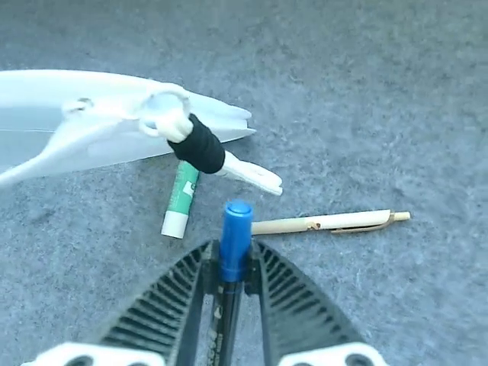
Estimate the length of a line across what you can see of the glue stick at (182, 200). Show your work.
Physical size ≈ 2.0 cm
Opposite edges: (170, 197), (191, 203)
Apparent size = √((191 - 170)² + (203 - 197)²) = 22 px
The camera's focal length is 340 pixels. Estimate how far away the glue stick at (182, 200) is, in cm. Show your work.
Depth = focal length · physical size / apparent size = 340 · 2.0 / 22 = 30.9 cm
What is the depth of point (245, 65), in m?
0.345
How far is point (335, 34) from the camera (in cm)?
32.1
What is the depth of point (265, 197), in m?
0.300
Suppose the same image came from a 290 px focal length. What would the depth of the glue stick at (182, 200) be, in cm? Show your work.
Depth = focal length · physical size / apparent size = 290 · 2.0 / 22 = 26.4 cm
